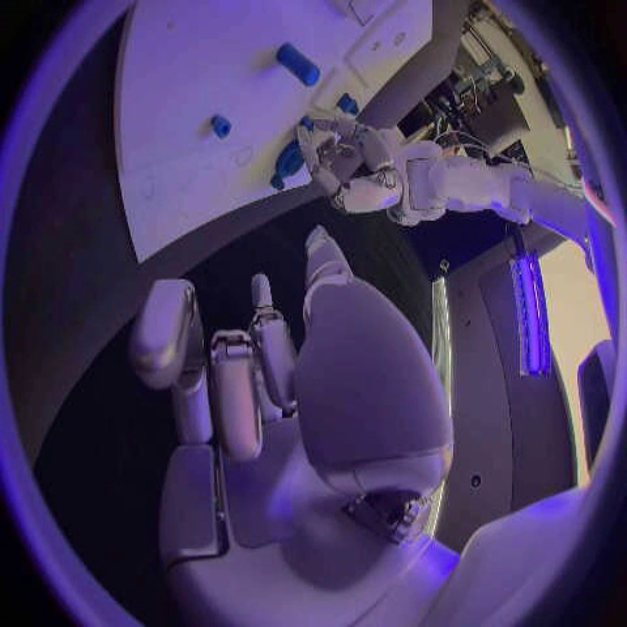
Estimate the true distance between the point at (276, 128) and the point at (290, 131). Report lengths in m. Number only.

0.033

Which sits closer to the camera, the point at (276, 128) or the point at (217, 231), in this frame?

point at (276, 128)

Which one is less deep in the scene, the point at (248, 175) or the point at (180, 166)?

point at (180, 166)

Depth of the point at (254, 208) from the viewer (m)? Number only.

0.324

Is distance camera to the point at (290, 131) smaller than 0.1 metres? (Y/N)

N

If you measured straight from the point at (167, 212) to the point at (217, 231) with a ruler, what would you get (m)? Number only.

0.139

If you measured straight from the point at (248, 175) to the point at (180, 166) with a ruler, what would you get (m)? Number only.

0.114

